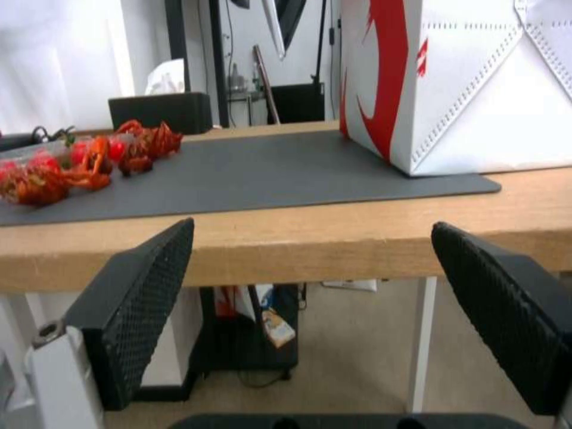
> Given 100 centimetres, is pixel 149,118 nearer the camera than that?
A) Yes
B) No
A)
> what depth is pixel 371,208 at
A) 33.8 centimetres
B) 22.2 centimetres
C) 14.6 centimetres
B)
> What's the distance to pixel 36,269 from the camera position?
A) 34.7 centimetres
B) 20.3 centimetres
B)
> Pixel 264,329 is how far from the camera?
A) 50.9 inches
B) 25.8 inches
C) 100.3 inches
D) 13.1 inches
A)
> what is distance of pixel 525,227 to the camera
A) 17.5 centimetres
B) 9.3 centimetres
A)
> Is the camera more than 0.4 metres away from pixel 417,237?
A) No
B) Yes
A)
